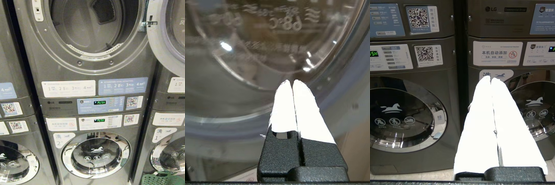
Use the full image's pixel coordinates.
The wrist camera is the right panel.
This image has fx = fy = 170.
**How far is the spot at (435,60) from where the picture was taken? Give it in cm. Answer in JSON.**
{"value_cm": 68.9}

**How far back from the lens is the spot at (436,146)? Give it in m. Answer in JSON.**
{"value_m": 1.048}

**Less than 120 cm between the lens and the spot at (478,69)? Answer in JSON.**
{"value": true}

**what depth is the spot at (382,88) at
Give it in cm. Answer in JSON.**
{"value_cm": 77.0}

